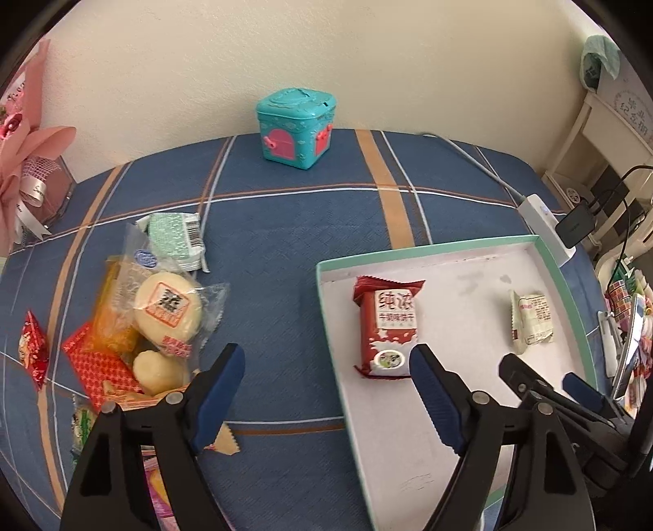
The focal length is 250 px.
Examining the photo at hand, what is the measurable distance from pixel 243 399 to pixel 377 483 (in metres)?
0.120

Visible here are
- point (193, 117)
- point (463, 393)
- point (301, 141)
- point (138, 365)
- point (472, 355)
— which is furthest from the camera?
point (193, 117)

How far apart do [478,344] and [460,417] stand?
160 mm

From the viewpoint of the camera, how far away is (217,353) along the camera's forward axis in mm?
179

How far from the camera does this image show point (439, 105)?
1.004 feet

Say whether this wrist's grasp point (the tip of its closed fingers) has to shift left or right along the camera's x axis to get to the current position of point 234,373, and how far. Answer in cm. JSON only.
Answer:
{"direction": "left", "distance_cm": 3.9}

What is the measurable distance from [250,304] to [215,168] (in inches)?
7.91

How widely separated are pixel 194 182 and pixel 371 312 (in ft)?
0.863

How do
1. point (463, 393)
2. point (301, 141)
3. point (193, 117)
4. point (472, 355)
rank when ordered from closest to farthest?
point (463, 393) < point (472, 355) < point (301, 141) < point (193, 117)

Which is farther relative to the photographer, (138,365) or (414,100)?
(414,100)

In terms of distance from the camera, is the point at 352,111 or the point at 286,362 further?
the point at 352,111

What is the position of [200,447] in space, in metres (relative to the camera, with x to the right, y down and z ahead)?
(-0.039, 0.052, 0.058)

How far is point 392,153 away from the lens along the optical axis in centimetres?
31.3

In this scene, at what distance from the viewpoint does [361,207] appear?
25.3cm

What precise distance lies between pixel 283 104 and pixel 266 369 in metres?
0.261

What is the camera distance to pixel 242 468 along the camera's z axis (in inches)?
5.47

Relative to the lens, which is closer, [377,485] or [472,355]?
[377,485]

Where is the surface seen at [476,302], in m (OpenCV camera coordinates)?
(0.146, 0.021, 0.212)

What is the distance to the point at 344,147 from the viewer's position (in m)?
0.315

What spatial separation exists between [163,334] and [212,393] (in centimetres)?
10.2

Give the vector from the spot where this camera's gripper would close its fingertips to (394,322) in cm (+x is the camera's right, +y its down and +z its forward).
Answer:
(5.0, -0.5, 4.2)

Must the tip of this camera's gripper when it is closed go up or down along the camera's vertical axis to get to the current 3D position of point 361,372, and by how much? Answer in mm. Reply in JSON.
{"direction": "down", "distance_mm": 27}

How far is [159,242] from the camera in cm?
18.0

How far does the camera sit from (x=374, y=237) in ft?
0.777

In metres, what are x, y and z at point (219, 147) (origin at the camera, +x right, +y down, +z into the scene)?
(-0.157, -0.197, 0.310)

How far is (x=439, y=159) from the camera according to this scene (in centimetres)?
32.0

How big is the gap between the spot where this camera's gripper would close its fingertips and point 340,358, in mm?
58
